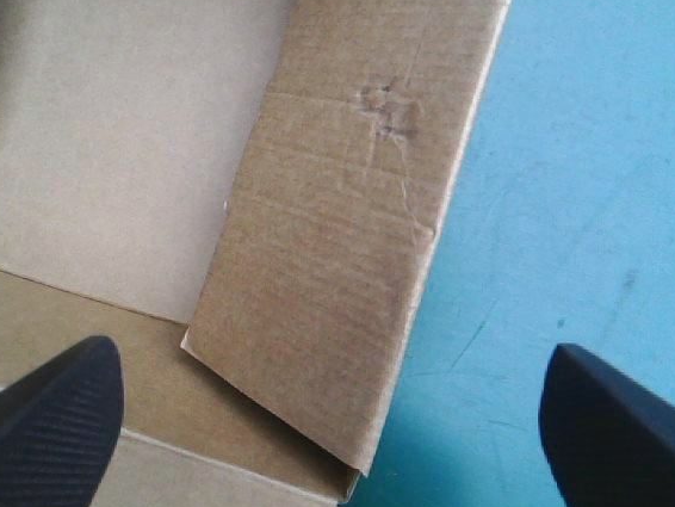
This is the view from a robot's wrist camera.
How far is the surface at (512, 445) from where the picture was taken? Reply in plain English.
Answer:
Estimated at 285 mm.
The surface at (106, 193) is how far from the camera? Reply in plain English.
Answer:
287 mm or so.
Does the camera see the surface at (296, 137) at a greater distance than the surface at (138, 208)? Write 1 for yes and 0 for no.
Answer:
0
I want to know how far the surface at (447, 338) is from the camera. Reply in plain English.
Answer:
About 284 mm from the camera.
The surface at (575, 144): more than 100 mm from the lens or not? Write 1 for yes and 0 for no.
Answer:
1
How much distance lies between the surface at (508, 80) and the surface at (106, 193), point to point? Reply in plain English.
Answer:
Straight line: 201 mm.
